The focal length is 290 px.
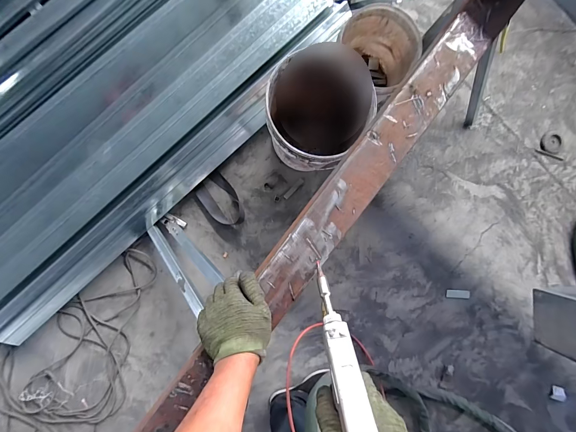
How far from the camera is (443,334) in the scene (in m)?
1.18

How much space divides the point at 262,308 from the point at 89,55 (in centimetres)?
104.7

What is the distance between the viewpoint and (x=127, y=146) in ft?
3.30

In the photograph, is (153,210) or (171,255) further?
(153,210)

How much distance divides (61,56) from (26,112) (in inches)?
8.65

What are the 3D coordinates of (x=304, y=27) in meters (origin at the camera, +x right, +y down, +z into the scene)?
(0.059, -0.670, 1.020)

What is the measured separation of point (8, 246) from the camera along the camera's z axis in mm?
995

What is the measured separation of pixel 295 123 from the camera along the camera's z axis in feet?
3.51

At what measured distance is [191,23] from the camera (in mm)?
992

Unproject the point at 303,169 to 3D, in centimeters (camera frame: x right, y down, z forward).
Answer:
(5.8, -17.0, 105.5)

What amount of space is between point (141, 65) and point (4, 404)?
134.6cm

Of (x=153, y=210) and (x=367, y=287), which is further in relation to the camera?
(x=367, y=287)

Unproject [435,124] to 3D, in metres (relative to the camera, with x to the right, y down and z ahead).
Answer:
(0.601, -0.374, 1.167)

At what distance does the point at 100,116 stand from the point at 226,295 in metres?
0.89

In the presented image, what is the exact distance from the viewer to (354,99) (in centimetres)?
97.2

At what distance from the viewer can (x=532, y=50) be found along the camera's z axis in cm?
113.6

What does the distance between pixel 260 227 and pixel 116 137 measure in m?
0.60

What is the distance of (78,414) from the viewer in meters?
1.09

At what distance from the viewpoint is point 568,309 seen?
0.36 metres

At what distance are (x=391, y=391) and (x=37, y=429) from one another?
1366 mm
